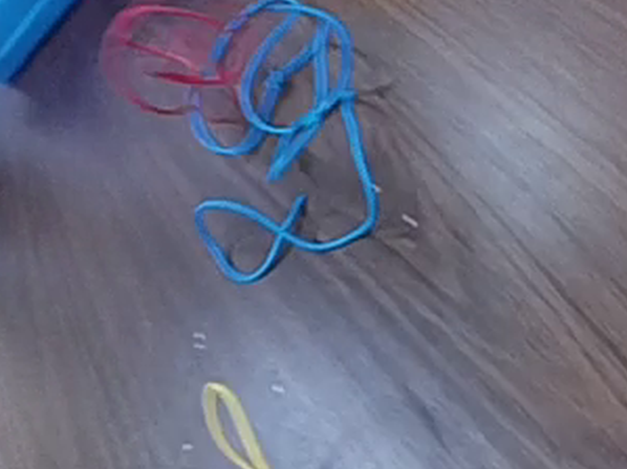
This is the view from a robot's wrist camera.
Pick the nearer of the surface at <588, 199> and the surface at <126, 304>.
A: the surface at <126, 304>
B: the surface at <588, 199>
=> B
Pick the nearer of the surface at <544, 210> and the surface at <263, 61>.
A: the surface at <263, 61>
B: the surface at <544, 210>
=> B
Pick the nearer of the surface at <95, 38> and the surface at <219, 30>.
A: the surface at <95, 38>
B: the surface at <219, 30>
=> B
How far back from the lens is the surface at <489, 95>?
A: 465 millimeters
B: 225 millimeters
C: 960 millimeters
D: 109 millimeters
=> B
